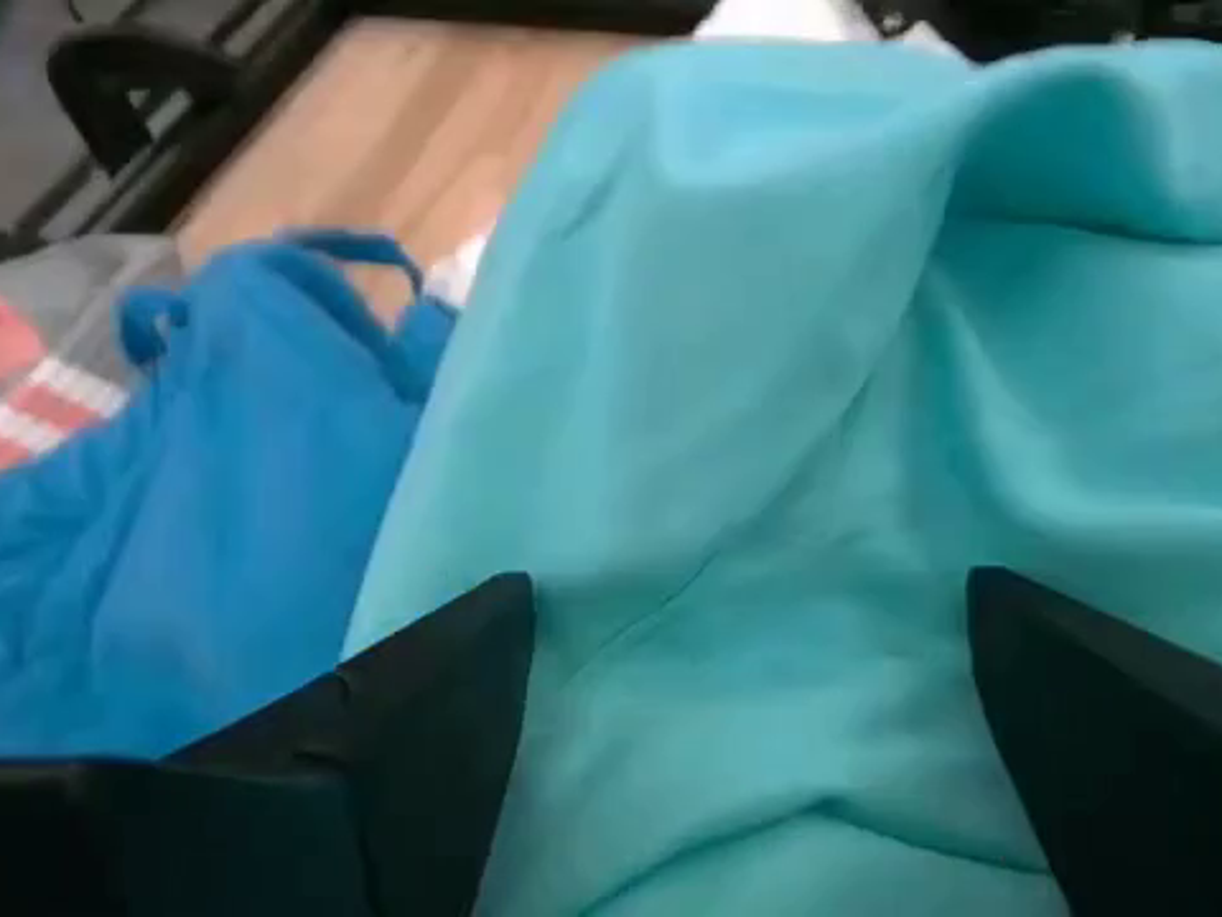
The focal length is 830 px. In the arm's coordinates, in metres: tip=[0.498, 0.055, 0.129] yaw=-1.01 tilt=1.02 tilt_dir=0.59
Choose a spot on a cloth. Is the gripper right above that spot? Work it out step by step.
Cloth: at (925, 317)
Where the gripper would land: (761, 624)
Gap right in the image ≈ 0.027 m
Gap up in the image ≈ 0.041 m
Image right, in the arm's axes = (cos(yaw), sin(yaw)) = (cos(-1.01), sin(-1.01)) = (0.532, -0.847)
Image up, in the arm's axes = (-sin(yaw), cos(yaw)) = (0.847, 0.532)
Move = gap right · image right + gap up · image up = 0.027 · (0.532, -0.847) + 0.041 · (0.847, 0.532) = (0.049, -0.001) m
Goal = tip + move = (0.498, 0.055) + (0.049, -0.001) = (0.547, 0.054) m
Distance to move = √(0.049² + (-0.001)²) = 0.049 m
Lined up (within 0.02 m)? 0.049 ≥ 0.02, so no
